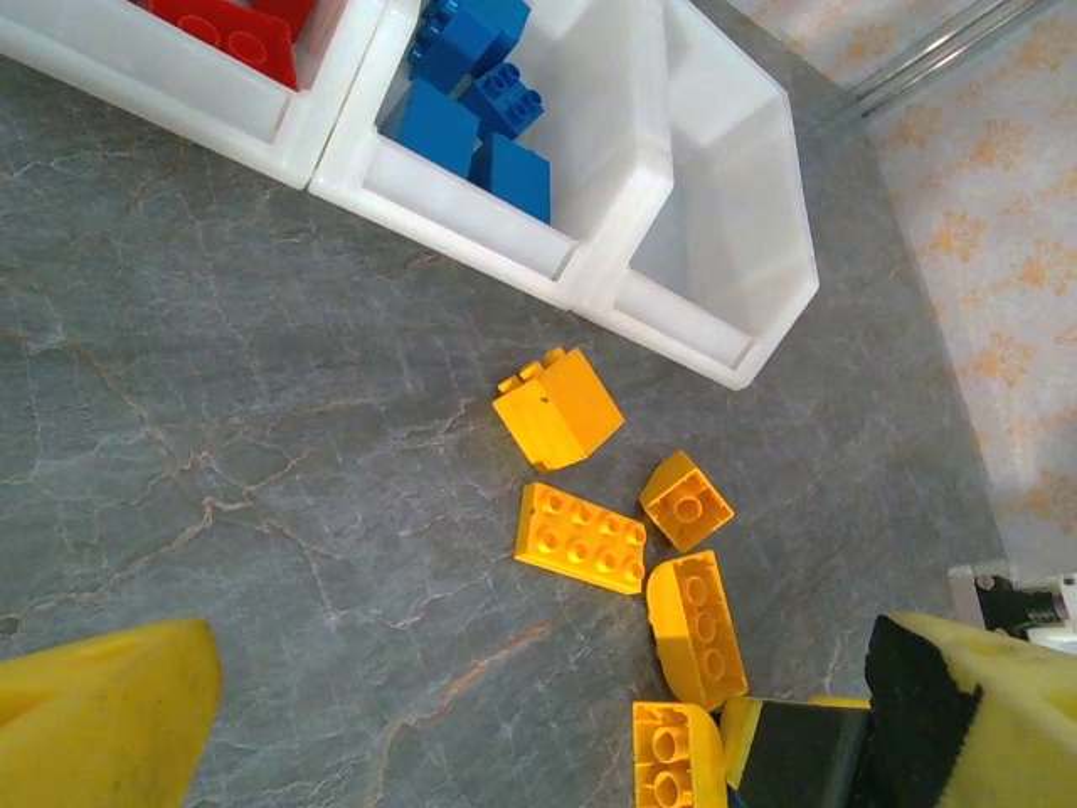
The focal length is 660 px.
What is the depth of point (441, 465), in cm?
26.1
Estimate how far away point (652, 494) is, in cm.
31.6
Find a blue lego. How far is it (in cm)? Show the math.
Position in the image: (428, 122)
Edge pixels: (397, 104), (473, 147)
Apparent size = √((473 − 397)² + (147 − 104)²) = 87 px
Actual size ≈ 3.4 cm
Depth = focal length × actual size ÷ apparent size = 660 × 3.4 ÷ 87 = 25.8 cm
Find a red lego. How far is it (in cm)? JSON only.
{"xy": [256, 37], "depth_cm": 24.0}
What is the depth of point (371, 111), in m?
0.223
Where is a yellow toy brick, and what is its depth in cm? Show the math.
Position in the image: (556, 408)
Edge pixels: (529, 366), (587, 455)
Apparent size = √((587 − 529)² + (455 − 366)²) = 106 px
Actual size ≈ 4.3 cm
Depth = focal length × actual size ÷ apparent size = 660 × 4.3 ÷ 106 = 26.8 cm
